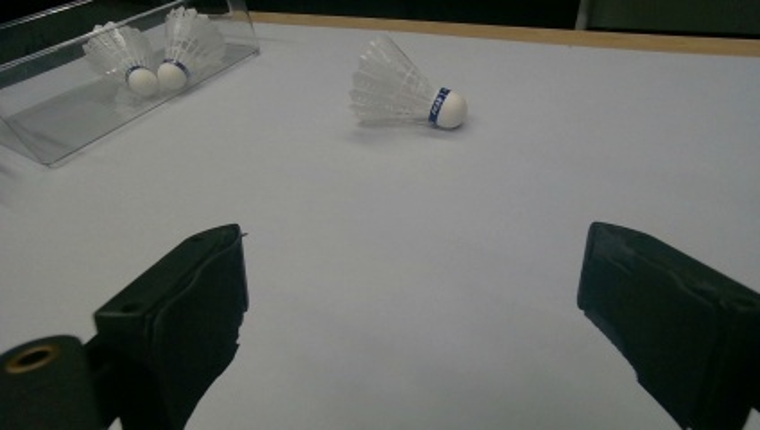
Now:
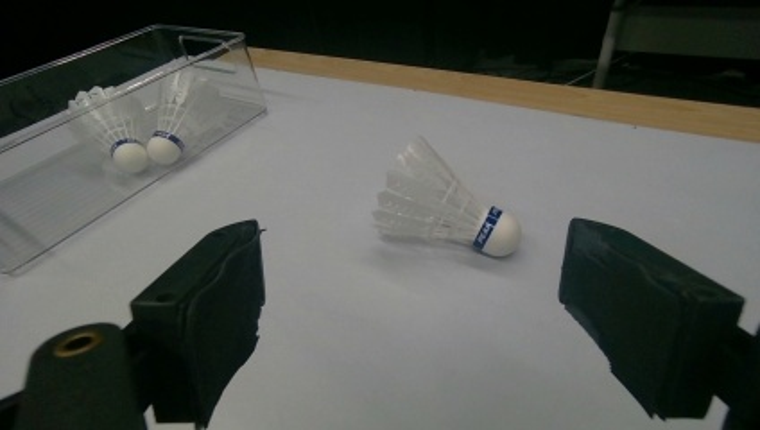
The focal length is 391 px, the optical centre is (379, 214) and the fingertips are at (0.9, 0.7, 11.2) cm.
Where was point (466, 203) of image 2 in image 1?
[422, 84]
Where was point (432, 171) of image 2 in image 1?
[395, 57]
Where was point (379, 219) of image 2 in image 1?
[354, 98]
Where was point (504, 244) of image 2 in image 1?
[452, 113]
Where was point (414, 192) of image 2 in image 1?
[381, 73]
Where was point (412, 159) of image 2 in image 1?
[378, 48]
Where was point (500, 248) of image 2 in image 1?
[450, 116]
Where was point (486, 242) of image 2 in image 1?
[439, 113]
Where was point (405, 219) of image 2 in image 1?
[375, 96]
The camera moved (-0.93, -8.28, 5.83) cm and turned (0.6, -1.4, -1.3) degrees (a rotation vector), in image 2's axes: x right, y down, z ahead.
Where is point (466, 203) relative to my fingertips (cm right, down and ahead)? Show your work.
In image 1: (422, 84)
Lens distortion: small
With the camera's turn undone = (422, 84) rotated by (-0.6, 1.4, 1.3) degrees = (434, 89)
Parallax in y = 89 - 203 = -114 px
Pixels from centre = 89 - 214 = -125 px
Depth = (focal length × move down - pixels from centre × move ahead) / parallax = (391 × (-8.28) - (-125) × 5.83) / (-114) = (-3237.48 - (-728.75)) / (-114) = -2508.73 / (-114) = 22.0 cm
Right of the camera = (x - centre x) × depth / focal length = (466 - 379) × 22.0 / 391 = 4.9 cm
Down from the camera = (y - centre y) × depth / focal length = (203 - 214) × 22.0 / 391 = -0.6 cm
From the fingertips = (right, down, depth) - fingertips = (4.9, -0.6, 22.0) - (0.9, 0.7, 11.2) = (4.0, -1.3, 10.8) cm
Between the fingers? no
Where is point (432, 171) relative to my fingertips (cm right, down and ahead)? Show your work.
In image 1: (395, 57)
Lens distortion: small
With the camera's turn undone = (395, 57) rotated by (-0.6, 1.4, 1.3) degrees = (408, 62)
Parallax in y = 62 - 171 = -109 px
Pixels from centre = 62 - 214 = -152 px
Depth = (focal length × move down - pixels from centre × move ahead) / parallax = (391 × (-8.28) - (-152) × 5.83) / (-109) = (-3237.48 - (-886.16)) / (-109) = -2351.32 / (-109) = 21.6 cm
Right of the camera = (x - centre x) × depth / focal length = (432 - 379) × 21.6 / 391 = 2.9 cm
Down from the camera = (y - centre y) × depth / focal length = (171 - 214) × 21.6 / 391 = -2.4 cm
From the fingertips = (right, down, depth) - fingertips = (2.9, -2.4, 21.6) - (0.9, 0.7, 11.2) = (2.0, -3.1, 10.4) cm
Between the fingers? no
